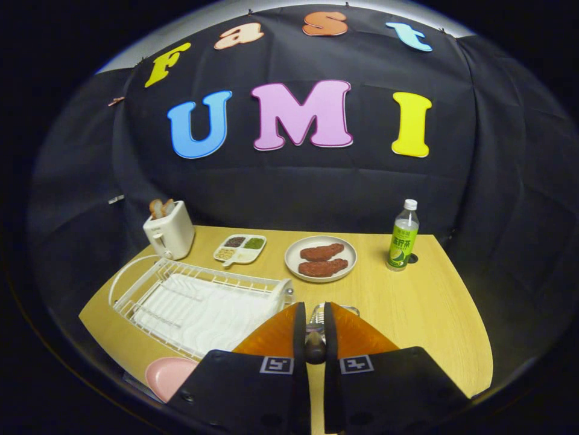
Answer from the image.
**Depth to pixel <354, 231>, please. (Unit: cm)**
About 75.8 cm.

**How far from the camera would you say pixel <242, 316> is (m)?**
About 0.357 m.

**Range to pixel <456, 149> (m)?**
About 0.528 m.

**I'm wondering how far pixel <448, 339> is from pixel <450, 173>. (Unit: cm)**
About 69.7 cm.

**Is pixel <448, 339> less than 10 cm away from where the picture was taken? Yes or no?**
No.

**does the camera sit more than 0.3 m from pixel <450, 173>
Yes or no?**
Yes.

